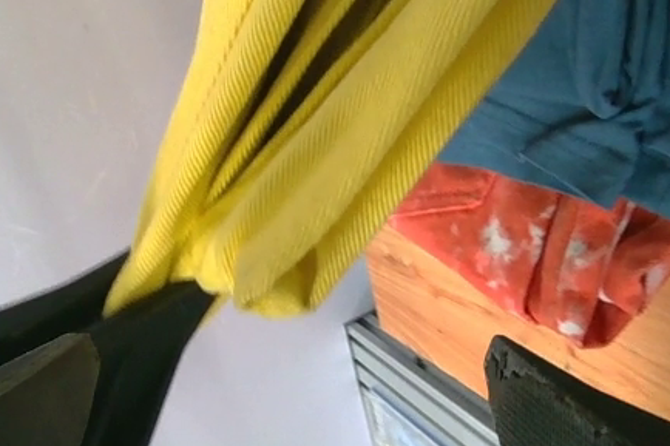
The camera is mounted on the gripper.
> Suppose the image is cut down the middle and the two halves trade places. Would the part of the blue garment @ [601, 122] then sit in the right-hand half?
No
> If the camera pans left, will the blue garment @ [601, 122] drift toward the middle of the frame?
No
